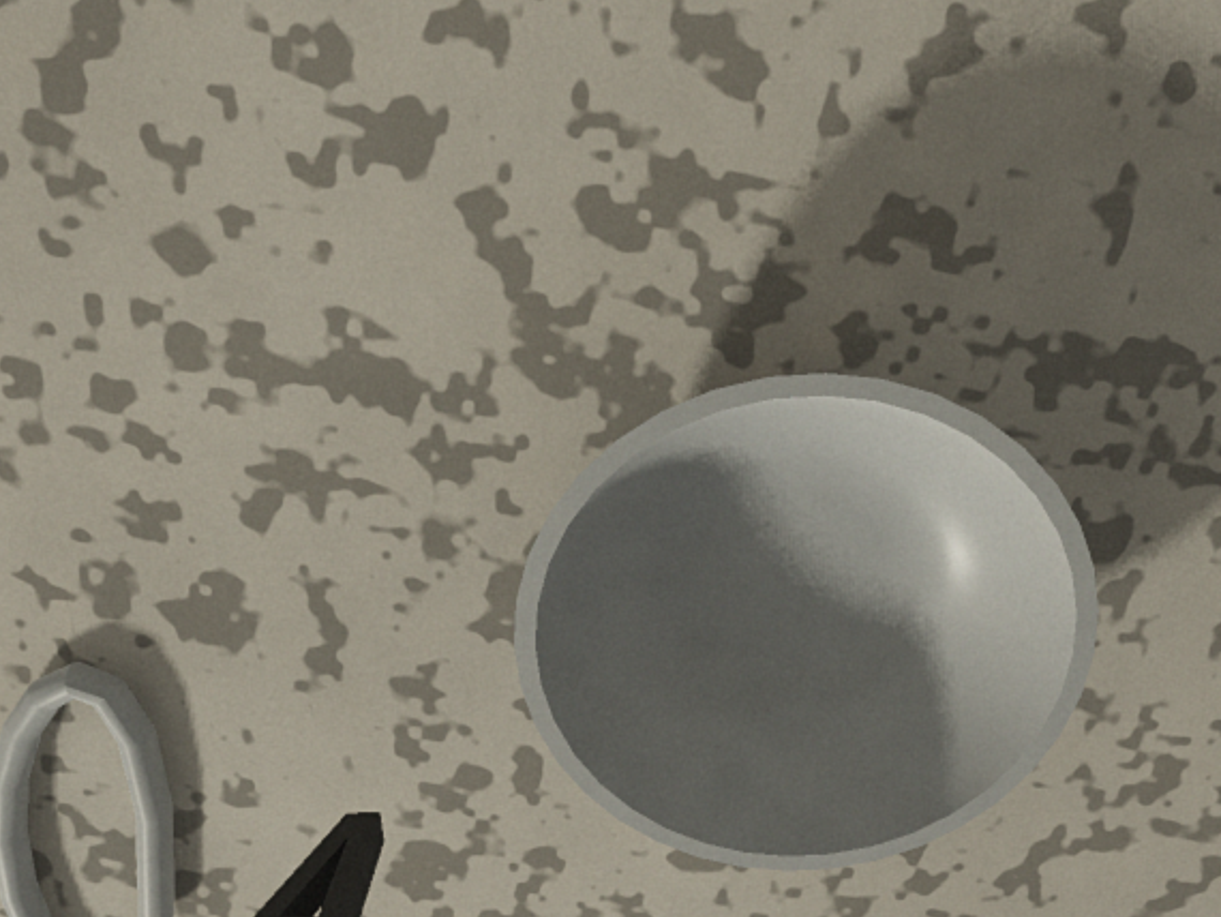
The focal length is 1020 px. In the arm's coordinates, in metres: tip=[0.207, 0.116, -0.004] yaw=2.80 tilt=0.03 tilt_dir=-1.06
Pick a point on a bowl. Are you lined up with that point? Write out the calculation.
Bowl: pixel (806, 622)
Where the gripper would land: (787, 598)
Error right in the image ≈ 0.004 m
Error up in the image ≈ -0.004 m
Image right, in the arm's axes = (cos(yaw), sin(yaw)) = (cos(2.80), sin(2.80)) = (-0.942, 0.335)
Image up, in the arm's axes = (-sin(yaw), cos(yaw)) = (-0.335, -0.942)
Move = error right × image right + error up × image up = 0.004 × (-0.942, 0.335) + (-0.004) × (-0.335, -0.942) = (-0.002, 0.005) m
Goal = tip + move = (0.207, 0.116) + (-0.002, 0.005) = (0.205, 0.121) m
Distance to move = √((-0.002)² + 0.005²) = 0.005 m
Lined up (within 0.02 m)? 0.005 < 0.02, so yes
